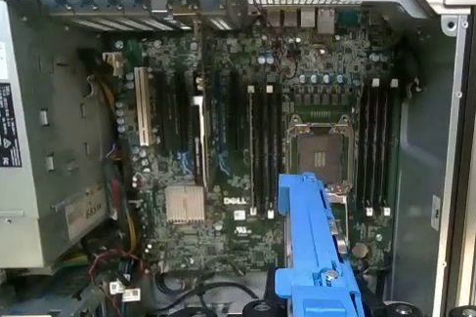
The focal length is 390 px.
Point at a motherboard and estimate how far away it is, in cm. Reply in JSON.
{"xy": [222, 111], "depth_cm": 44.0}
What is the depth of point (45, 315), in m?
0.341
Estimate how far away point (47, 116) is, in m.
0.322
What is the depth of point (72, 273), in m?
0.414
